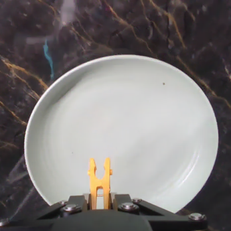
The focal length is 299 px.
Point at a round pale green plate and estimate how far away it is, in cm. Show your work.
Location: (122, 105)
Edge pixels: (28, 125), (219, 137)
Span in pixels = √((219 − 28)² + (137 − 125)²) = 191 px
Real span ≈ 19.1 cm
Distance from the camera = focal length × real span / span in pixels = 299 × 19.1 / 191 = 29.9 cm
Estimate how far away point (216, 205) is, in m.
0.37
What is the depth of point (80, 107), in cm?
31.3
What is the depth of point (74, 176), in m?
0.34
